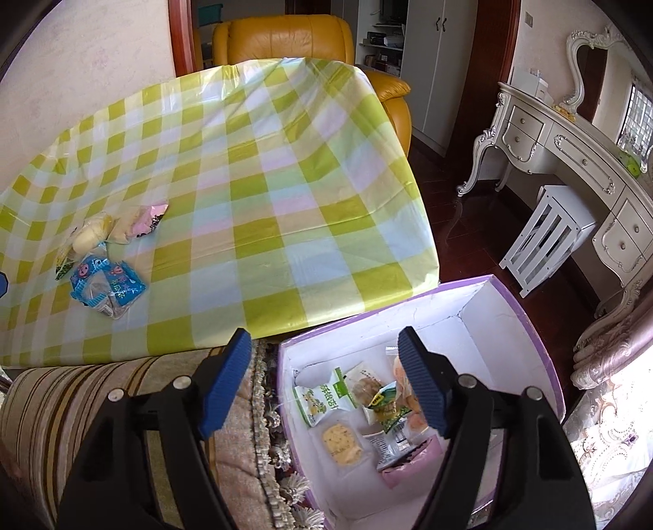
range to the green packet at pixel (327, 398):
27.2cm.
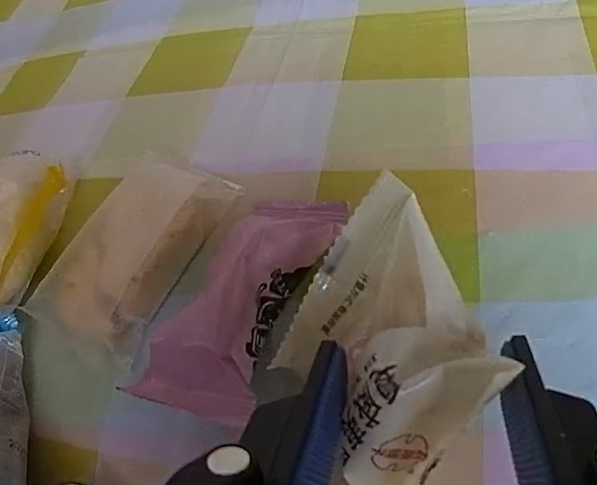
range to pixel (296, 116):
22.3cm.
